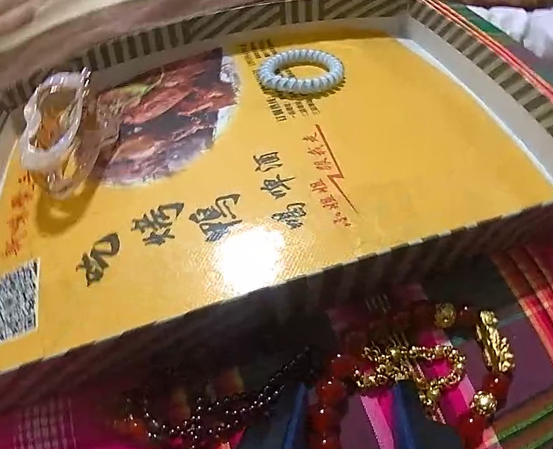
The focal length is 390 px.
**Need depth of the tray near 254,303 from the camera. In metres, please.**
0.114 m.

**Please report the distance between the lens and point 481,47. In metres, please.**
0.215 m.

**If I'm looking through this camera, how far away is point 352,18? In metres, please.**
0.283 m.

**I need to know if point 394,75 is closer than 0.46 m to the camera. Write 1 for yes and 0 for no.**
1

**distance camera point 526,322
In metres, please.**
0.129 m.

